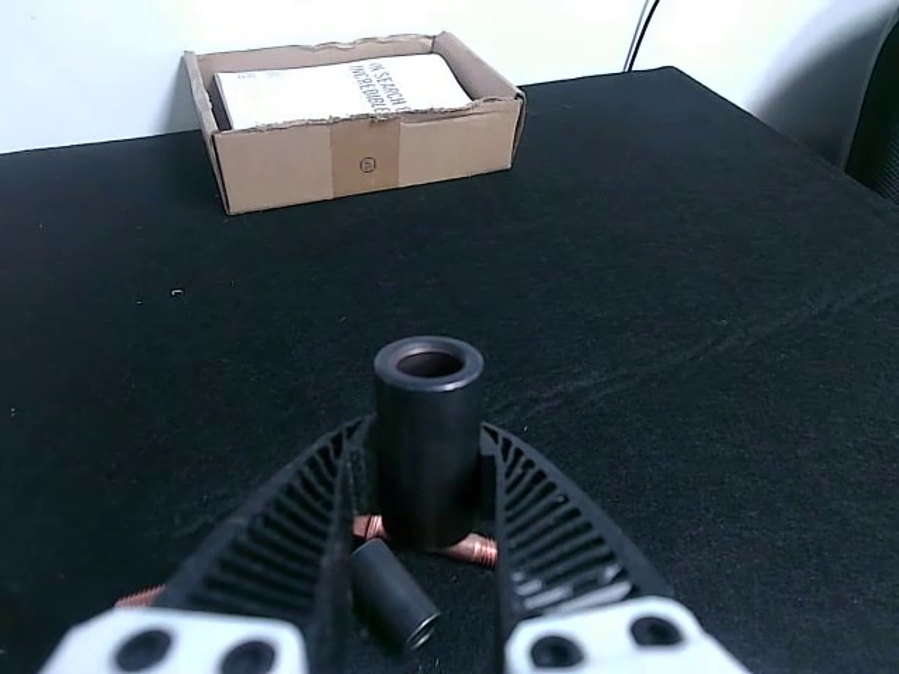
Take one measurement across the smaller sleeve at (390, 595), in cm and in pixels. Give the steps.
Physical span ~ 2.0 cm
Opposite edges: (364, 616), (412, 578)
Apparent span = sqrt((412 - 364)**2 + (616 - 578)**2) = 61 px
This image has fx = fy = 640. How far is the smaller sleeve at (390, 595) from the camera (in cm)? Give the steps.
Depth = focal length * physical span / apparent span = 640 * 2.0 / 61 = 21.0 cm
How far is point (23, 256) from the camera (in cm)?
32.4
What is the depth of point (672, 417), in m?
0.289
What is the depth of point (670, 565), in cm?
24.1
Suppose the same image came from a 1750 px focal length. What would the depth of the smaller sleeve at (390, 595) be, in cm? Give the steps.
Depth = focal length * physical span / apparent span = 1750 * 2.0 / 61 = 57.4 cm
